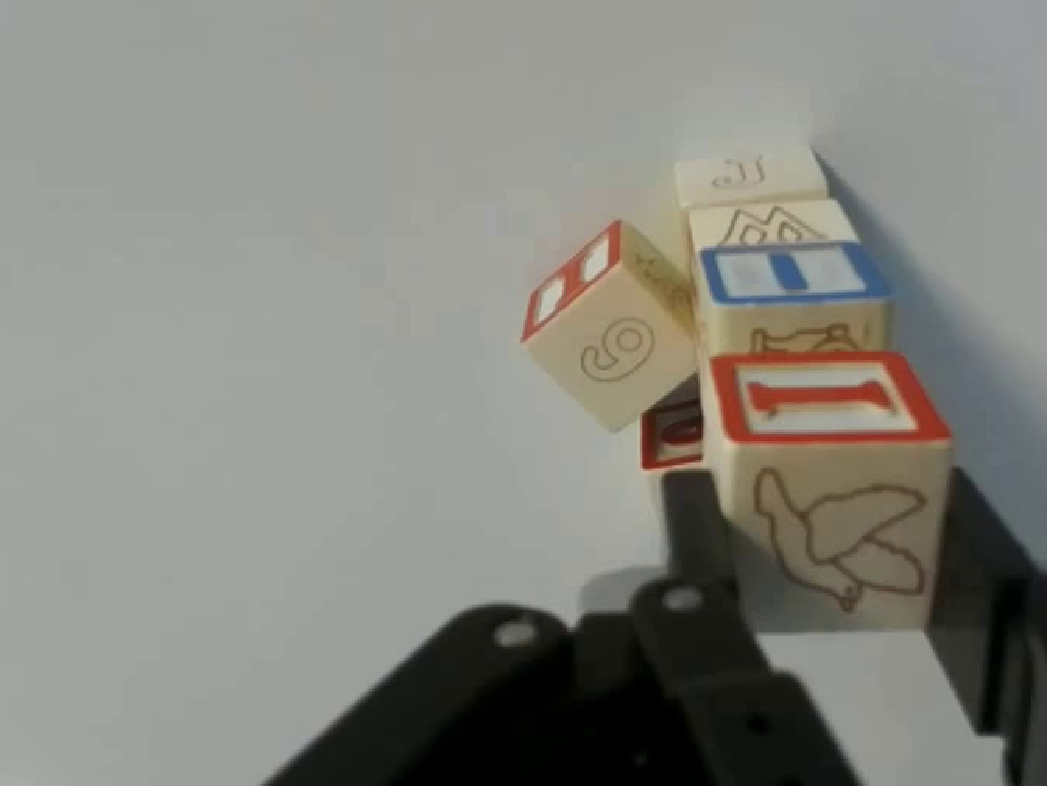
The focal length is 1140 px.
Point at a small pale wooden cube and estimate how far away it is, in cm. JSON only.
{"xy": [837, 501], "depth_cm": 15.4}
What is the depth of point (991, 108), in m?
0.248
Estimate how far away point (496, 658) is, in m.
0.114
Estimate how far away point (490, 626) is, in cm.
11.9
